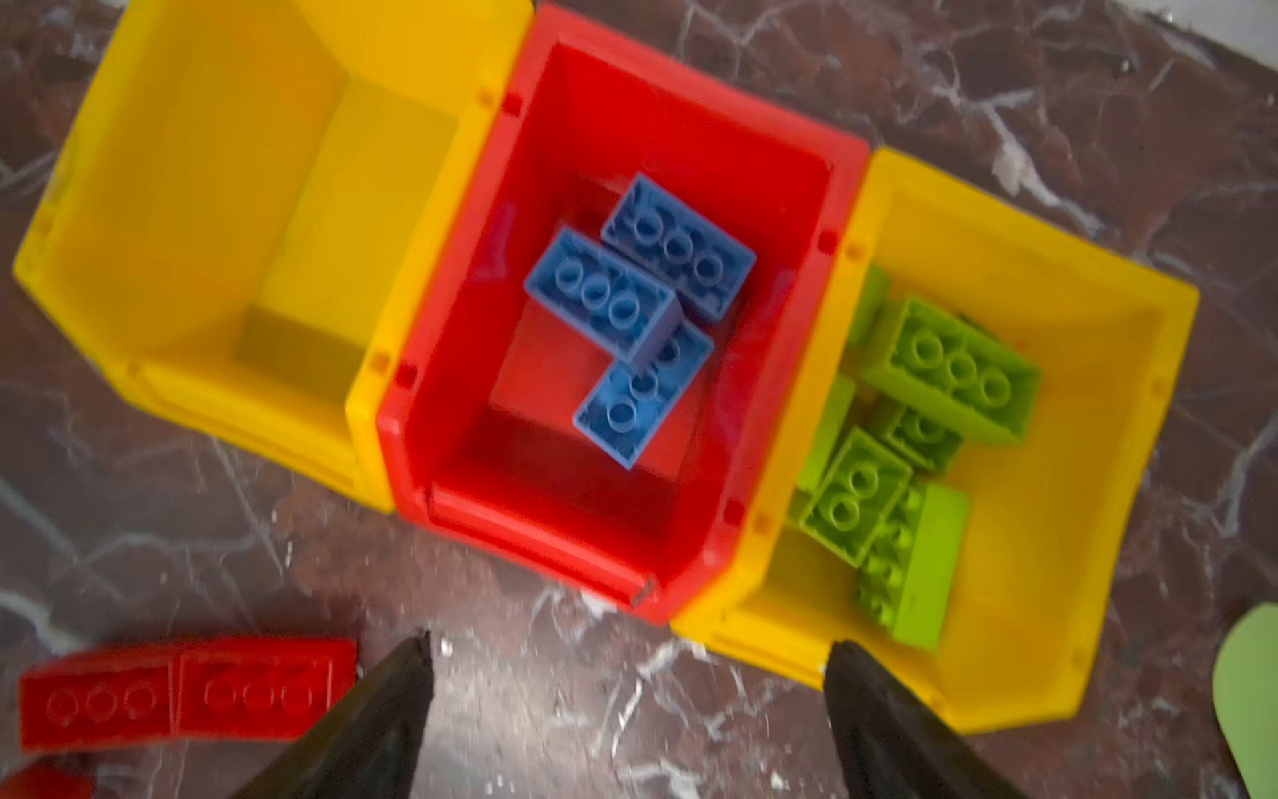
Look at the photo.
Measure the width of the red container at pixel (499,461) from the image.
4.7 in
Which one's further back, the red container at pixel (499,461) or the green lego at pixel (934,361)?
the red container
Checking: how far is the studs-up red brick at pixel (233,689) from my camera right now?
7.6 in
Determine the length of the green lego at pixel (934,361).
2.7 in
